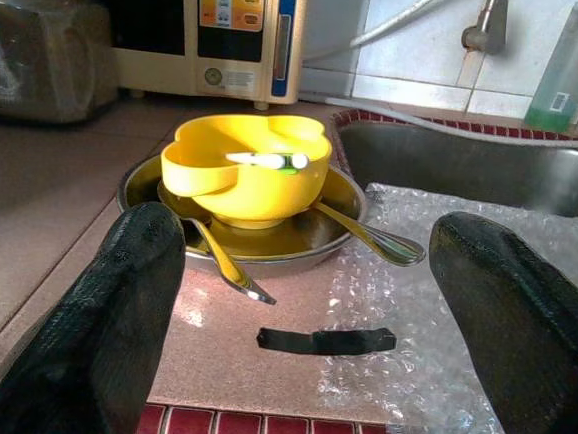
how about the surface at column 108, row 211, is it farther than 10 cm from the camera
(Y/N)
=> Y.
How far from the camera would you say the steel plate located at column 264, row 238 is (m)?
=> 0.260 m.
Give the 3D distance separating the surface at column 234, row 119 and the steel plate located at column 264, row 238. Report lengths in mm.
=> 104 mm.
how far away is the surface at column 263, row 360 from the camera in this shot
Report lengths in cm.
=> 18.7 cm.
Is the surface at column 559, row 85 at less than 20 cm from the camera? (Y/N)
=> N.
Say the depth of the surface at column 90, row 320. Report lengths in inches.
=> 2.4 in.
